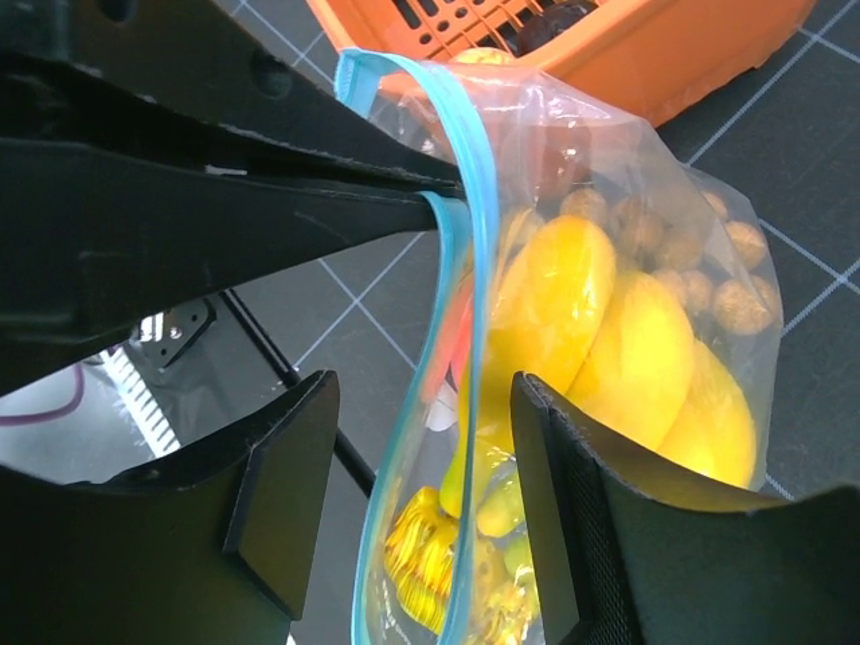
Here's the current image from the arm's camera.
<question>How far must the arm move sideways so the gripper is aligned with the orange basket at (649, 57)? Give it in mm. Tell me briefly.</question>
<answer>For the orange basket: 99 mm to the right.</answer>
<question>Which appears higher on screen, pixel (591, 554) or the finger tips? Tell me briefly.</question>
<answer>The finger tips are higher in the photo.</answer>
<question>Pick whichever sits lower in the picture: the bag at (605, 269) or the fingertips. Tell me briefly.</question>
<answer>The fingertips are lower in the picture.</answer>
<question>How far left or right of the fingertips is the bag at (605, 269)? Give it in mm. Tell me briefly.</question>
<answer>From here, 50 mm to the right.</answer>
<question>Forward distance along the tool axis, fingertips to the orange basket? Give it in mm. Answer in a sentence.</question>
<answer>That'd be 157 mm.</answer>
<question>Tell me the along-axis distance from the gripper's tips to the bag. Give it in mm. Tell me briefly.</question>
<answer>Something like 21 mm.</answer>
